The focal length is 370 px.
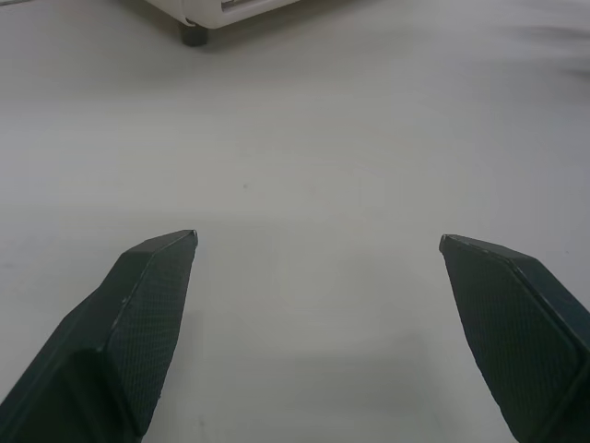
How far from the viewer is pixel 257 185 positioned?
159mm

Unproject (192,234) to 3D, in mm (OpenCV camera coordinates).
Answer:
(-28, 4, 101)

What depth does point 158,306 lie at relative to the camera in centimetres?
7.5

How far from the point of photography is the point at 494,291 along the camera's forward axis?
7.6 cm

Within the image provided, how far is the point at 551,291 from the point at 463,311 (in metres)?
0.026

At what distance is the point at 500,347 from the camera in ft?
0.240

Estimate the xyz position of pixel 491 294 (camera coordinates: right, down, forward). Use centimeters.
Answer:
(4.2, 1.6, 7.7)

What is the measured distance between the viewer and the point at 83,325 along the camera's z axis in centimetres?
5.9

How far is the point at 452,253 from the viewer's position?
0.096 meters

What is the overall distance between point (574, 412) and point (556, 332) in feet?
0.040

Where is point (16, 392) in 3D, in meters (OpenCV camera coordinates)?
(-0.041, 0.025, 0.053)

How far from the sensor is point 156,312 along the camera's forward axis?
0.074 meters

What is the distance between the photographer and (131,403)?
6.3cm

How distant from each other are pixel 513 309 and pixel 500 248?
0.051ft

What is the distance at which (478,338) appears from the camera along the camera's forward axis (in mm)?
81

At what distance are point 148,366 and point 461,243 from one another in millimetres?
77

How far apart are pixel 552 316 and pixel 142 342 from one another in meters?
0.073

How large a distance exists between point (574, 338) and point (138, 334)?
74 millimetres
